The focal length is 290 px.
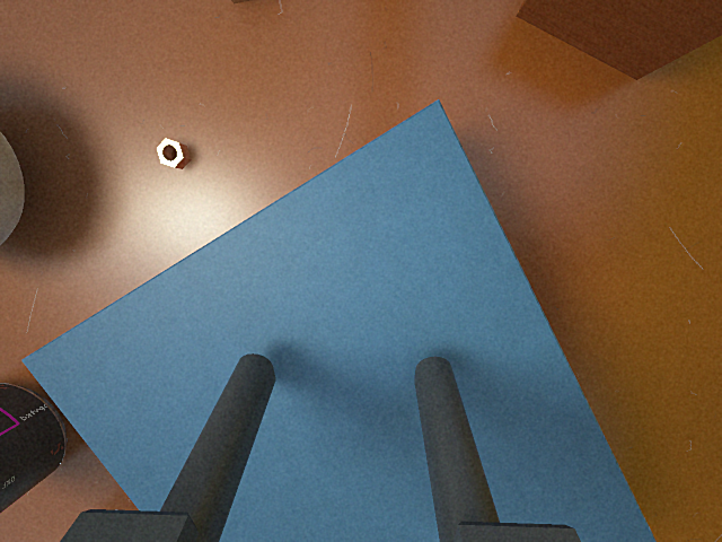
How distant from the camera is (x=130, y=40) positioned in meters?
0.15

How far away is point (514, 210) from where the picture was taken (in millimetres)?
152

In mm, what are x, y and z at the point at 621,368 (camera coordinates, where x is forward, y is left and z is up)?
(164, -146, -55)

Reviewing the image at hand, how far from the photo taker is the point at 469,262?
110 millimetres

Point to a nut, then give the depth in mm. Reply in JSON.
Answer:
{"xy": [167, 150], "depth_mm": 156}

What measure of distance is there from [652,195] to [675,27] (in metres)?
0.07

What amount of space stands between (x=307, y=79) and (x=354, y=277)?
10.7 cm

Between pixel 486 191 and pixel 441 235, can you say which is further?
pixel 486 191

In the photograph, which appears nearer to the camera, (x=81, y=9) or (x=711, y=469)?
(x=81, y=9)

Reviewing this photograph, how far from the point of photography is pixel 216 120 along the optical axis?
15.5 cm

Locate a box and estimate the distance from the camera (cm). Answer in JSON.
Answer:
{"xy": [348, 359], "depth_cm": 12.2}

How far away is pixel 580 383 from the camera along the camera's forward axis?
16.7 centimetres

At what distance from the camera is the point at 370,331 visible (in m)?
0.12

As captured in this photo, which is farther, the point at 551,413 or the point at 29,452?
the point at 29,452

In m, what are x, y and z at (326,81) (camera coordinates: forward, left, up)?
(0.147, 0.017, 0.095)

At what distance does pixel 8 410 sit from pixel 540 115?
13.50 inches

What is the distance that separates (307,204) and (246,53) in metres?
0.10

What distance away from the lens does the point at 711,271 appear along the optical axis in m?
0.15

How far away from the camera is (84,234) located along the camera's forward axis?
0.565 ft
